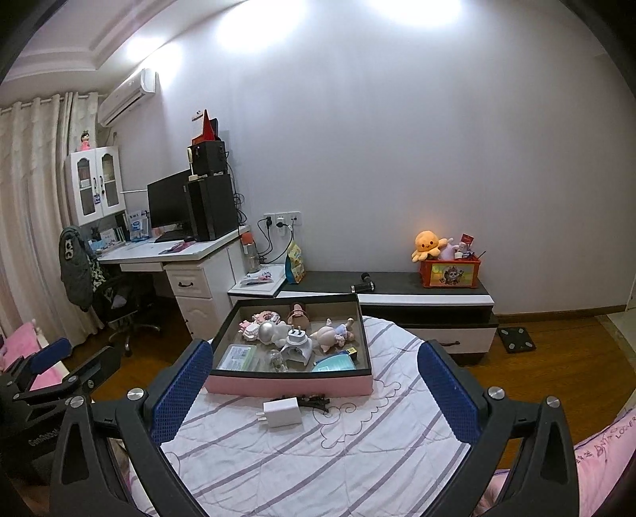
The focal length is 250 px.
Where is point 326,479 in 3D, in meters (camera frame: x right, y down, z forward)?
(0.016, 0.253, 0.221)

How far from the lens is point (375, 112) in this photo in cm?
112.9

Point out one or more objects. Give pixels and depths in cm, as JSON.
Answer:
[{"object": "white charger", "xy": [282, 411], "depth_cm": 30.1}, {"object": "white plug adapter", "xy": [296, 338], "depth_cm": 41.4}, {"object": "pink box", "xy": [289, 385], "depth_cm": 34.4}, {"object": "doll", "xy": [332, 334], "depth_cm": 44.4}, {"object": "black hair clip", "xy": [313, 401], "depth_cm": 34.0}]

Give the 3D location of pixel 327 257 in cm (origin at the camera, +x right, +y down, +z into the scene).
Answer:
(9.1, -10.0, 154.8)

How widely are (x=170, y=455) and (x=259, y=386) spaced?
19.0 centimetres

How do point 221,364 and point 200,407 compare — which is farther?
point 221,364

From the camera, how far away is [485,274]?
1.307 metres

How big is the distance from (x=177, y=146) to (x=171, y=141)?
0.333ft

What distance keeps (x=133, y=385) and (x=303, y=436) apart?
1.584 metres

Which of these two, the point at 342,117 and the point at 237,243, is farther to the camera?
the point at 237,243

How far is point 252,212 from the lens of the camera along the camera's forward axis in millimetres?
1559

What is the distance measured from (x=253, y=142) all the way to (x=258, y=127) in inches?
4.14

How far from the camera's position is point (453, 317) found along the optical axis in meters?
1.121

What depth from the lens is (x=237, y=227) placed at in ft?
5.001

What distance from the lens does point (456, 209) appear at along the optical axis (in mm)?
1227

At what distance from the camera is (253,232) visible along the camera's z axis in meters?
1.606

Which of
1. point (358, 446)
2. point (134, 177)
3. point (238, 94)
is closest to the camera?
point (358, 446)

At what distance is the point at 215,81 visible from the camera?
1227mm
